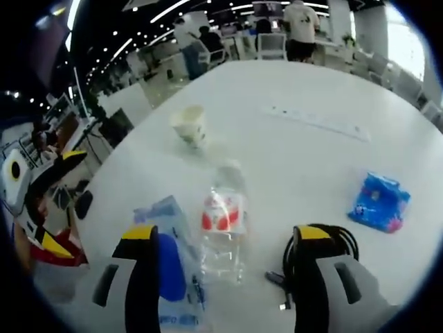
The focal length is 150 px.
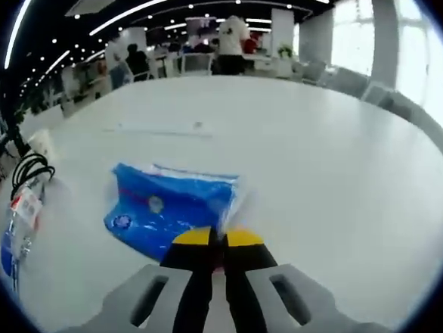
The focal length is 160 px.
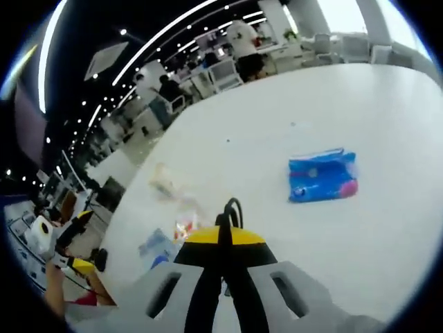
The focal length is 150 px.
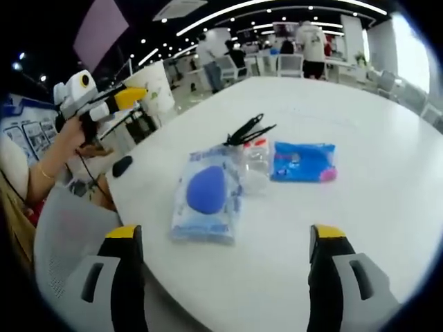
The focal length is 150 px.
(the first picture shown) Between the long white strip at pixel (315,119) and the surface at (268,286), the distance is 34 cm.
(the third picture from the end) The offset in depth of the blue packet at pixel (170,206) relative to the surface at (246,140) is -12 cm.
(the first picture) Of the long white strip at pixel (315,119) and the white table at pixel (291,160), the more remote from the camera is the long white strip.
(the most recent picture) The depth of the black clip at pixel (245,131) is 31 cm.
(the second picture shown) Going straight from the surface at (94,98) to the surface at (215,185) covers 545 cm.
